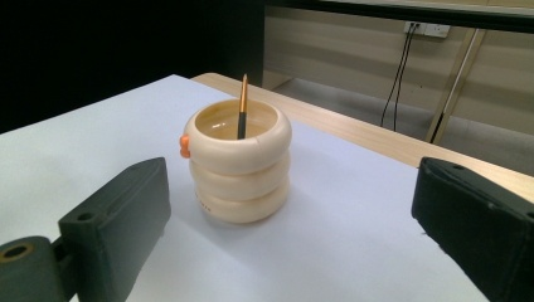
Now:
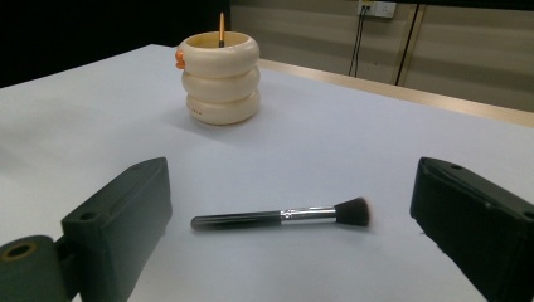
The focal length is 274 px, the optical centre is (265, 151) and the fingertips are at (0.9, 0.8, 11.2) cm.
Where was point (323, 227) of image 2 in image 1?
out of view
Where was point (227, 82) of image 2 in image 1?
[246, 179]
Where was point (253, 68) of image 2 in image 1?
[282, 159]
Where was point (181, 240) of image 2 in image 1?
out of view
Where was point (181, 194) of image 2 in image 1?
out of view
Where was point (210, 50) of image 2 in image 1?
[225, 142]
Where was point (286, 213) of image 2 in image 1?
out of view
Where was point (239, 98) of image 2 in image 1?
[262, 195]
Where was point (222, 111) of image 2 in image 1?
[238, 209]
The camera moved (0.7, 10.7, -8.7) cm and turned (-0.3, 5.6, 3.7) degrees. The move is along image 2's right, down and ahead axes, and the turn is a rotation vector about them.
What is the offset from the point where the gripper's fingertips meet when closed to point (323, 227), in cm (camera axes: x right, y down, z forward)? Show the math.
In image 1: out of view, so can't triangulate
Depth ≈ 22.7 cm
Right of the camera = (x − centre x) × depth / focal length = (323 − 265) × 22.7 / 274 = 4.8 cm
Down from the camera = (y − centre y) × depth / focal length = (227 − 151) × 22.7 / 274 = 6.3 cm
From the fingertips = (right, down, depth) − fingertips = (4.8, 6.3, 22.7) − (0.9, 0.8, 11.2) = (3.9, 5.5, 11.5) cm
Between the fingers? no
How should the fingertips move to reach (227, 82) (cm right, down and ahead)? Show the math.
In image 1: (246, 179)
Lens distortion: small
With the camera's turn undone = (246, 179) rotated by (0.3, -5.6, -3.7) degrees = (221, 180)
Disparity in y = 180 − 82 = 98 px
Pixels from centre = 180 − 151 = 29 px
Depth = (focal length × move down − pixels from centre × move ahead) / disparity = (274 × 10.7 − 29 × (-8.7)) / 98 = (2931.8 − (-252.3)) / 98 = 3184.1 / 98 = 32.5 cm
Right of the camera = (x − centre x) × depth / focal length = (227 − 265) × 32.5 / 274 = -4.5 cm
Down from the camera = (y − centre y) × depth / focal length = (82 − 151) × 32.5 / 274 = -8.2 cm
From the fingertips = (right, down, depth) − fingertips = (-4.5, -8.2, 32.5) − (0.9, 0.8, 11.2) = (-5.4, -9.0, 21.3) cm
Between the fingers? no
